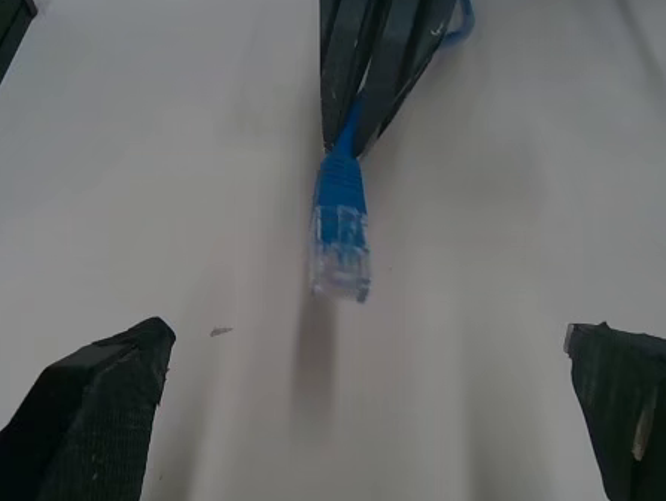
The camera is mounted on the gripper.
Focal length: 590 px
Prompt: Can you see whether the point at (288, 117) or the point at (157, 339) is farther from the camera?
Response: The point at (288, 117).

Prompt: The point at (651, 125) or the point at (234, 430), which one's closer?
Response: The point at (234, 430).

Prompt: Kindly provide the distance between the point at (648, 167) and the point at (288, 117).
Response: 0.135 m.

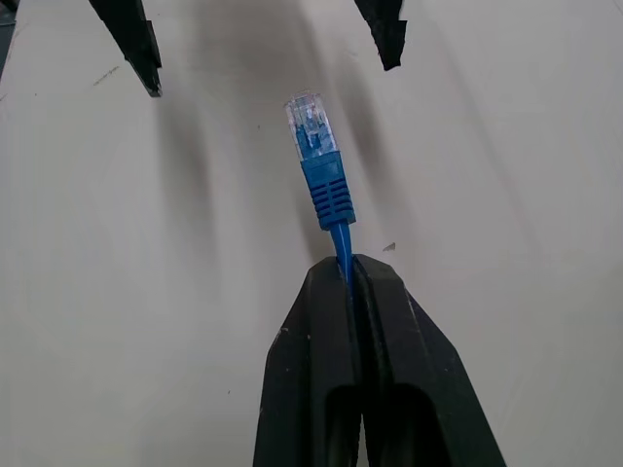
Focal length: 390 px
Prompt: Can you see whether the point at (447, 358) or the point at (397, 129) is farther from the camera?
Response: The point at (397, 129).

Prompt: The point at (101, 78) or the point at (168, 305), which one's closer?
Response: The point at (168, 305).

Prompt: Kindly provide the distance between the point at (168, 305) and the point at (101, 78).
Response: 0.118 m.

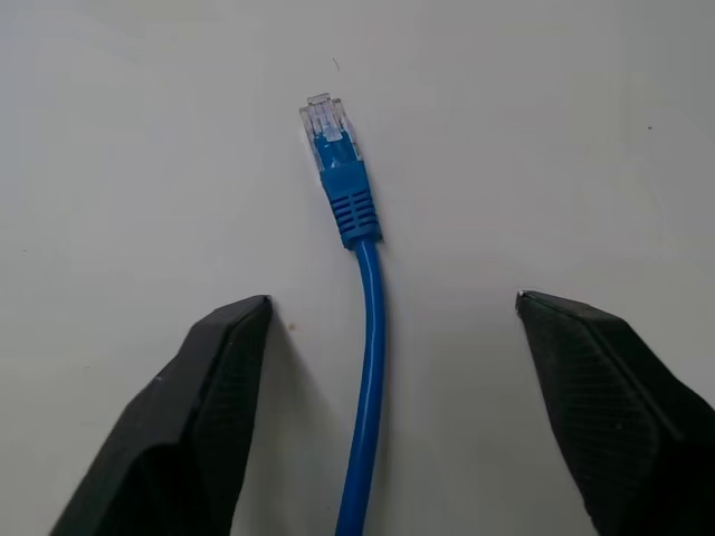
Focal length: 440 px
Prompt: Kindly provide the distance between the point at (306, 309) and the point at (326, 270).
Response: 0.011 m.

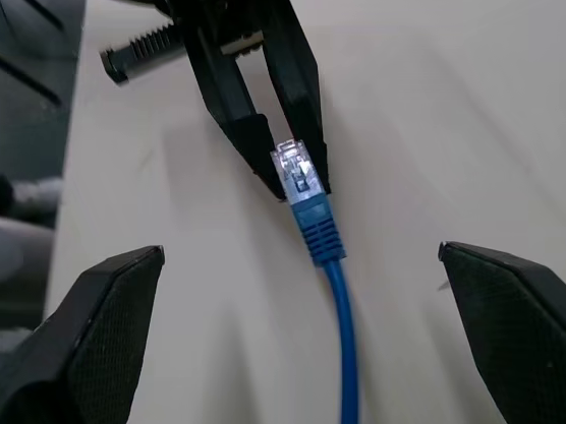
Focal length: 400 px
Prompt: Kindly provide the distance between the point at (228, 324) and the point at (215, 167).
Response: 0.082 m.

